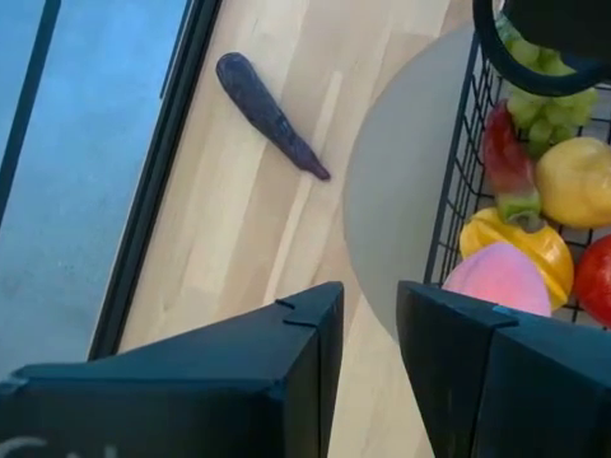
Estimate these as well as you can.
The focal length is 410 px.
nearest to cam (the point at (35, 120)|the point at (584, 253)): point at (584, 253)
viewer distance to the point at (292, 169) (inches): 17
greater camera distance (the point at (79, 323), the point at (287, 330)): point at (79, 323)
closest to lens, the point at (83, 275) or the point at (458, 51): point at (458, 51)
